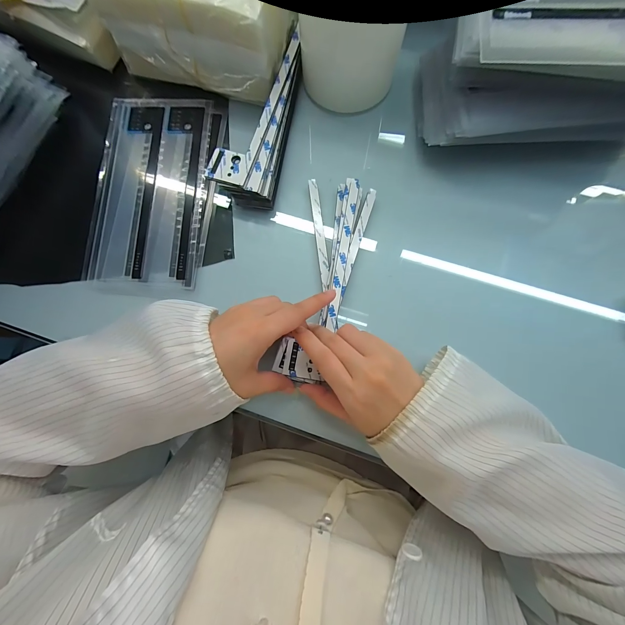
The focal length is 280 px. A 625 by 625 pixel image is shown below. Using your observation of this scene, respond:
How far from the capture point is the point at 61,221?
0.375m

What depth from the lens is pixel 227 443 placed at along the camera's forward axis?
365 millimetres

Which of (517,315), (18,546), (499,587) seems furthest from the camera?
(517,315)

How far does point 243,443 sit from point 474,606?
11.35 inches

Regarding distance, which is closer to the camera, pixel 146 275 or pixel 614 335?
pixel 146 275

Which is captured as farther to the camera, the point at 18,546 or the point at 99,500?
the point at 99,500

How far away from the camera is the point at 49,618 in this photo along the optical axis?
0.163 metres

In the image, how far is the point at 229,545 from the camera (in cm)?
21.7

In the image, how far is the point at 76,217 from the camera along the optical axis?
0.392m

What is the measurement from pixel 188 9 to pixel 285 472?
1.639ft

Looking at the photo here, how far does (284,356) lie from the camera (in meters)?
0.279

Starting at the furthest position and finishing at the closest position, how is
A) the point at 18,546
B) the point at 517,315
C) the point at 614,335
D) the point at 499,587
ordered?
1. the point at 517,315
2. the point at 614,335
3. the point at 499,587
4. the point at 18,546

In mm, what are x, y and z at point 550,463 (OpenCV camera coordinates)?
(182, 115, 213)

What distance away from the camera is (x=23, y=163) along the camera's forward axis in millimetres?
325

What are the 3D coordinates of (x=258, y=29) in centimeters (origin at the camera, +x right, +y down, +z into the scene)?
(-5.2, -27.1, 26.7)

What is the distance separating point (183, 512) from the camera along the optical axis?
228 mm

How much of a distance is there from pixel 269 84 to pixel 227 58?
48 mm

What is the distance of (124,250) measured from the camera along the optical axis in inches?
12.48

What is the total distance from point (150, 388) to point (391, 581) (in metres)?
0.240

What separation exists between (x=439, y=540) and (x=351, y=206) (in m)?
0.353

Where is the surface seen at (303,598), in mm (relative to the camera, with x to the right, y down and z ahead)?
(-7, 205, 201)

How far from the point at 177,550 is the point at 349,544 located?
14.6cm

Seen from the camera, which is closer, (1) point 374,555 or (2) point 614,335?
(1) point 374,555
